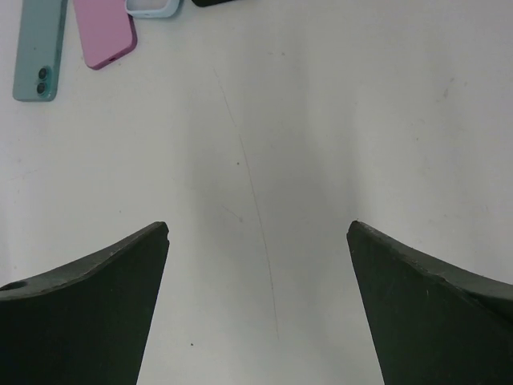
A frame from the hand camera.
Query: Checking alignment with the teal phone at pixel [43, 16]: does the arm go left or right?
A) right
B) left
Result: B) left
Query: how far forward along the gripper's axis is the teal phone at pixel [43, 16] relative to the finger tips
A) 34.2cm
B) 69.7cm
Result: A) 34.2cm
